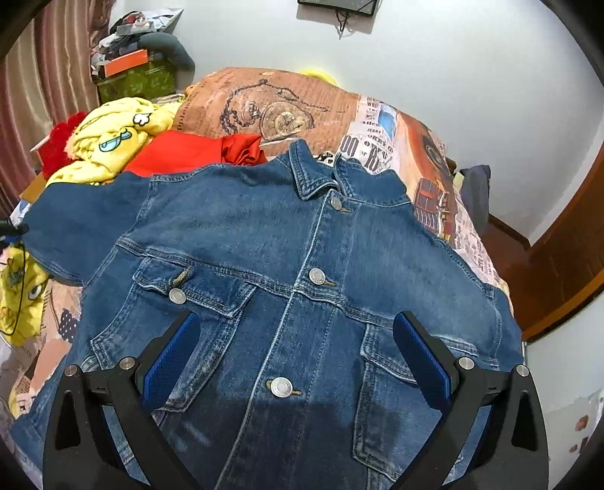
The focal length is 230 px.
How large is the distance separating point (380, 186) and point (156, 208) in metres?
0.29

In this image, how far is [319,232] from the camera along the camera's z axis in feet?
0.78

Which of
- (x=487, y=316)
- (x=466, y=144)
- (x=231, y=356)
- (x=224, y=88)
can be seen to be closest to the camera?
(x=231, y=356)

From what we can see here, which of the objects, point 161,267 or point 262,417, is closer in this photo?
point 262,417

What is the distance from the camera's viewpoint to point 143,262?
0.20 meters

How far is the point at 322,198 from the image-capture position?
10.30 inches

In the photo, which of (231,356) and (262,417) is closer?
(262,417)

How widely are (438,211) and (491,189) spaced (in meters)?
1.35

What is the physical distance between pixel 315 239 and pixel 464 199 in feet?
4.29

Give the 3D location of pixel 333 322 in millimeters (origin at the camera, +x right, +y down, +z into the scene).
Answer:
(31, 60, 181)

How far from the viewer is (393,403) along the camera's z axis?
14.6cm

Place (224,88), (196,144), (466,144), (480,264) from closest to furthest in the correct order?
(480,264) → (196,144) → (224,88) → (466,144)

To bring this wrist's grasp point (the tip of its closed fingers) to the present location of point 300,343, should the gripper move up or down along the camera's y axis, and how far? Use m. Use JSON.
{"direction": "down", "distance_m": 0.035}

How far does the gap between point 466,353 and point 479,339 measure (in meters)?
0.03

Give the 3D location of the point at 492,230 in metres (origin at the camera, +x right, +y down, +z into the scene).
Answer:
(1.463, -0.143, 1.266)

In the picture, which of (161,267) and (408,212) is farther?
(408,212)

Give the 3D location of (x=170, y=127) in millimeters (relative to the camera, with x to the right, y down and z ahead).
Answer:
(-286, -281, 427)

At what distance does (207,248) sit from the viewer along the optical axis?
0.703ft

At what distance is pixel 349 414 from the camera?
13.8 cm

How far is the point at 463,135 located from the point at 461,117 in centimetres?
12.4

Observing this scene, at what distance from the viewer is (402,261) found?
0.777 ft

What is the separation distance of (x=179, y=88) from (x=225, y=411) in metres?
1.88

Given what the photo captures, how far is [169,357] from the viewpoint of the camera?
2.88 inches

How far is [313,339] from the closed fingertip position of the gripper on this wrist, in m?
0.05

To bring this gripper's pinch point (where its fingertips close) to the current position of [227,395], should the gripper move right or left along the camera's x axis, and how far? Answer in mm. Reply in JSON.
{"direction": "left", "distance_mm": 47}

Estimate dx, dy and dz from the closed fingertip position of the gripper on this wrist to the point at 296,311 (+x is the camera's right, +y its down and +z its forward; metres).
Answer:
(0.000, 0.013, 0.053)

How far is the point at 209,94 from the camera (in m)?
0.43
